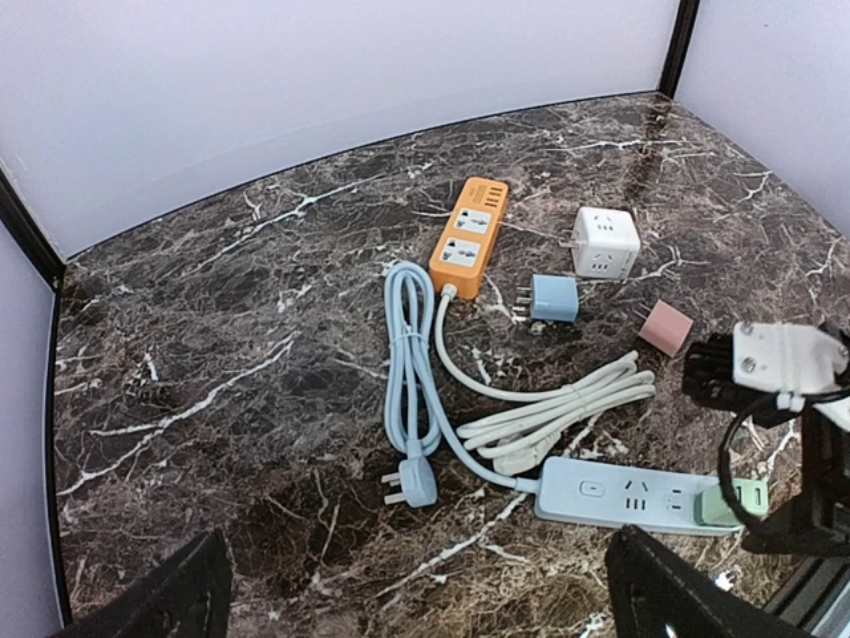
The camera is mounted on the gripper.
Robot self-check: advance 8 centimetres in gripper direction; still short of the plug seen at <415, 475>? yep
